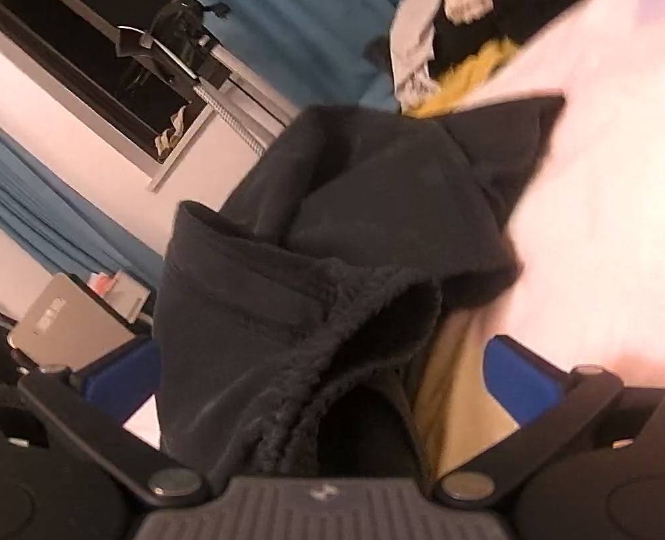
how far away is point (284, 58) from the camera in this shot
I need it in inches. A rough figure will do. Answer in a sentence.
In this image, the depth of point (284, 58) is roughly 54 in.

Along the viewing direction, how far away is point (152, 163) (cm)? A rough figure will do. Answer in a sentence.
Point (152, 163) appears at a camera distance of 183 cm.

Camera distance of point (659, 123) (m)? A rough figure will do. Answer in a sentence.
The estimated depth of point (659, 123) from the camera is 0.23 m.

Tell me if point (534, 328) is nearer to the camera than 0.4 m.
yep

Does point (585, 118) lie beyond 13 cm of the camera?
yep

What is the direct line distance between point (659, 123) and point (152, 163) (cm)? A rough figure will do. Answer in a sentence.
Between point (659, 123) and point (152, 163), the distance is 187 cm.

